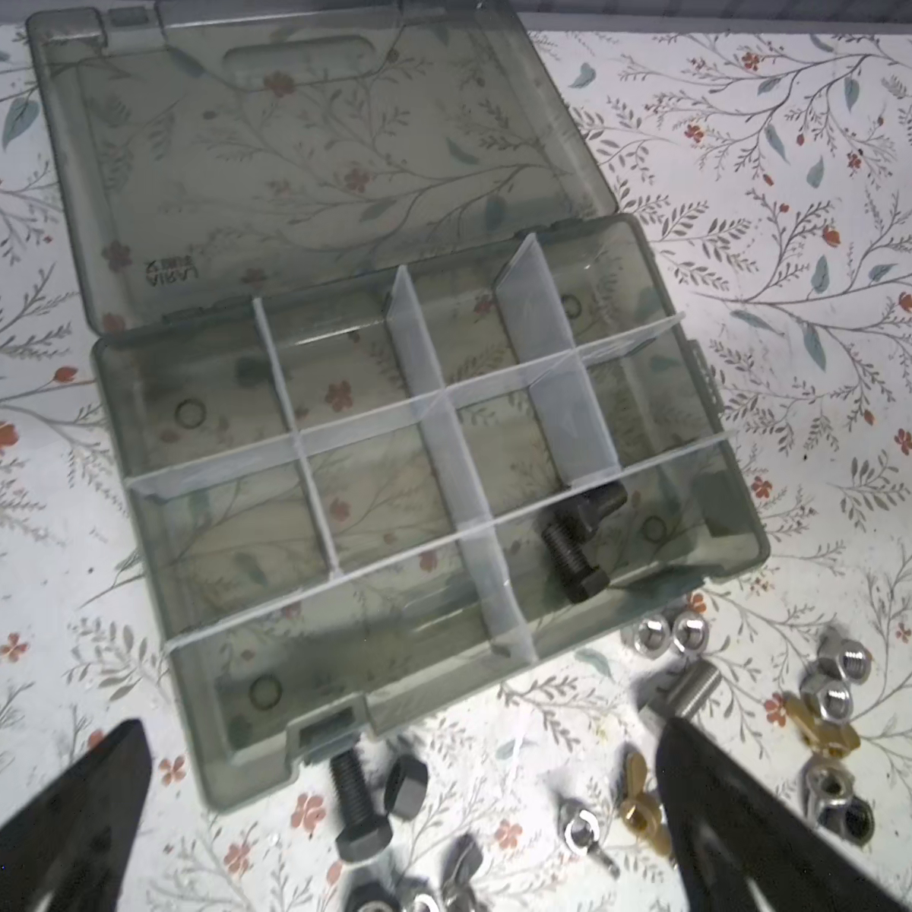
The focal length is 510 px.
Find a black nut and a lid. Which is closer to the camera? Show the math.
Black nut: pixel (403, 796), depth ≈ 24.2 cm
Lid: pixel (287, 147), depth ≈ 31.7 cm
Comparison: 24.2 < 31.7
Answer: black nut
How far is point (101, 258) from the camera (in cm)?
28.5
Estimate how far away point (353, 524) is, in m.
0.28
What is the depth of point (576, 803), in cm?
27.6
